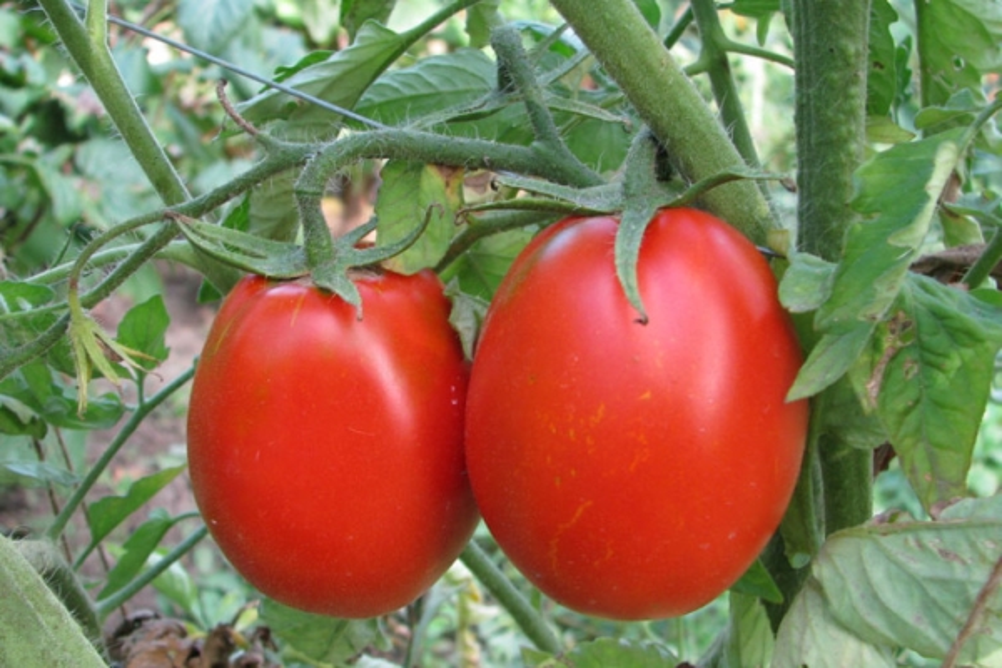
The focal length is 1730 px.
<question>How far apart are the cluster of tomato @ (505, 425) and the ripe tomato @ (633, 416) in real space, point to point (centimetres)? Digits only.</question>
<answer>2.5</answer>
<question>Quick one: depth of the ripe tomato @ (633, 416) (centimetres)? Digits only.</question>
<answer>30.2</answer>
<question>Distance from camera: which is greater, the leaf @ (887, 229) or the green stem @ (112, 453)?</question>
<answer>green stem</answer>
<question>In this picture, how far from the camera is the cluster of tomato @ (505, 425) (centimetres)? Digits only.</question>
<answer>31.4</answer>
